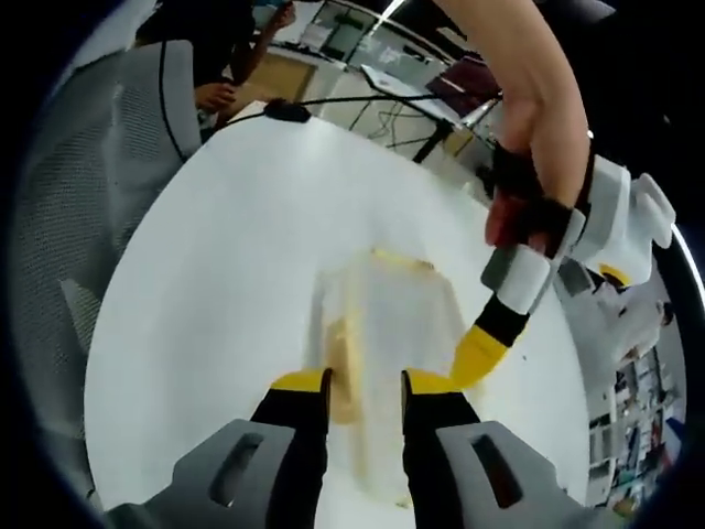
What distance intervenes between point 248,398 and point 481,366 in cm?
15.7

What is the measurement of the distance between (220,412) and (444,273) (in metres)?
0.323

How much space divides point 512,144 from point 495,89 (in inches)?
21.83

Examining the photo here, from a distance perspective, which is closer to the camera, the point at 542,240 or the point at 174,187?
the point at 542,240

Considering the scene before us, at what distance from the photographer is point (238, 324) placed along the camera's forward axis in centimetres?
16.1

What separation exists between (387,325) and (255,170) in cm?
24.9

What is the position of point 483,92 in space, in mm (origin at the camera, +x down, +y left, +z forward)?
(-481, -329, 436)

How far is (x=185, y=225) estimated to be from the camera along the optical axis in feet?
0.577

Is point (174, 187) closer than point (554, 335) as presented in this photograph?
Yes

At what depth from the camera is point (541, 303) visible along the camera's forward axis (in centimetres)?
53.2

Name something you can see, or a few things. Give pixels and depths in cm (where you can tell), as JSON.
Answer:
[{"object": "container", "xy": [386, 315], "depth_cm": 23.7}, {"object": "yellow latch", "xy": [340, 391]}, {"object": "grey mesh chair", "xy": [121, 143]}]

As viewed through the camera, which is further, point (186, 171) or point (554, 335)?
point (554, 335)

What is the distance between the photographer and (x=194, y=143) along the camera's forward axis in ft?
0.750

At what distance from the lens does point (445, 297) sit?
304 millimetres

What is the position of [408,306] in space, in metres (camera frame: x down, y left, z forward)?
(0.044, -0.052, 0.259)

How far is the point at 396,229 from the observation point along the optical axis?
1.088ft

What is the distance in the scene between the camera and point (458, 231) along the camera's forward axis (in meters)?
0.444

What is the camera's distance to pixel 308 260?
0.228 metres
